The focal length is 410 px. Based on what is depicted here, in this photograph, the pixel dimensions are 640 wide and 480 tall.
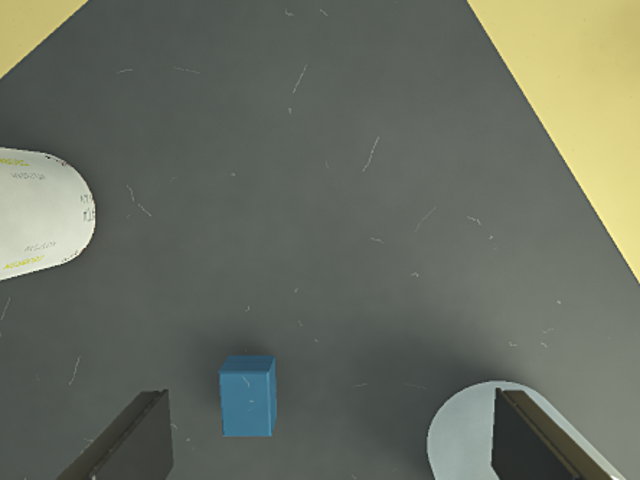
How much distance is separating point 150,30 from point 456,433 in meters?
0.279

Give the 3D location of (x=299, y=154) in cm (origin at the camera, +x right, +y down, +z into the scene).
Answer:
(-1.2, -4.8, 23.6)

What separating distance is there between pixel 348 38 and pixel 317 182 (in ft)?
0.257

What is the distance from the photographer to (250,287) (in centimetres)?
24.7

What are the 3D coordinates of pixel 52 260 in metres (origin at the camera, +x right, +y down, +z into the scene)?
(-0.144, 0.011, 0.220)

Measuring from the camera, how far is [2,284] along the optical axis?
253 mm

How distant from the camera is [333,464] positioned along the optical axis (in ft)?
0.849

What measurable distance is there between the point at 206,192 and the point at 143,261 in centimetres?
5.8

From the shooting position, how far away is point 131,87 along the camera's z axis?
23.6 centimetres

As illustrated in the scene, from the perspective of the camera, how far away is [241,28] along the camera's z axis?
23.0cm

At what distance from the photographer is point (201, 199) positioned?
0.242 m

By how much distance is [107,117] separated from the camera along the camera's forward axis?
0.238m

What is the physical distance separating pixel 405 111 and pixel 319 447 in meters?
0.213

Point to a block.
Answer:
(248, 395)

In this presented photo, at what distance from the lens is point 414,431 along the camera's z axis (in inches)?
9.98
